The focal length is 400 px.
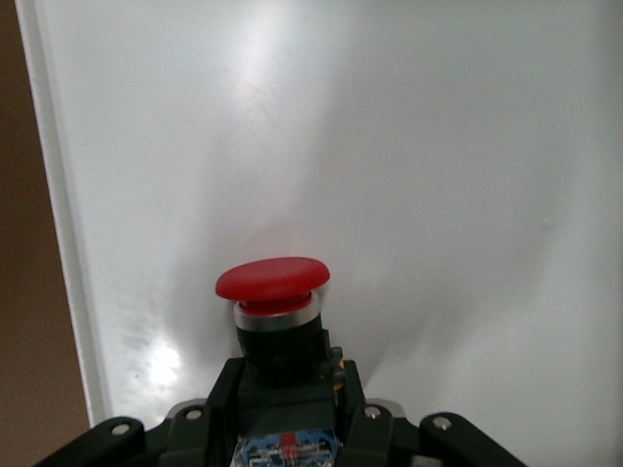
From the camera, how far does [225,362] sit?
0.530 ft

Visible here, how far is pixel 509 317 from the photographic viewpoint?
0.164 metres

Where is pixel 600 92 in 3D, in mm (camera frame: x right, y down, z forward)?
(113, -56, 152)

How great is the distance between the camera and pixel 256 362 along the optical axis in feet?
0.417

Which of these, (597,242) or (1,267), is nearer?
(597,242)

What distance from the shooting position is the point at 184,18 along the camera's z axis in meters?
0.142

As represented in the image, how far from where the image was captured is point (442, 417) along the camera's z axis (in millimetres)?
108

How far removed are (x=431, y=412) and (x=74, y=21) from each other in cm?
20.7

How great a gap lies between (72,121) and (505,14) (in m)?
0.166

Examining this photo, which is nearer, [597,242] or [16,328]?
[597,242]

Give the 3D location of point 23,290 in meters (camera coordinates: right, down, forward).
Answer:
(-0.217, 0.043, 0.297)

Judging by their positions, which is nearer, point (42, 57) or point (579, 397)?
point (42, 57)

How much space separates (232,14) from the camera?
0.469ft

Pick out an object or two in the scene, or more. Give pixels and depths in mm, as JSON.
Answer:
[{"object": "button", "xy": [274, 307], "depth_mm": 126}, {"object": "white drawer floor", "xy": [396, 144], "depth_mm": 152}]

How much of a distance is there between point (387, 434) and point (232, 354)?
3.06 inches

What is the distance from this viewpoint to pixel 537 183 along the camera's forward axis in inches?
6.15

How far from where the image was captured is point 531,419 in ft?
0.564

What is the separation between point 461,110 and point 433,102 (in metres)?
0.012
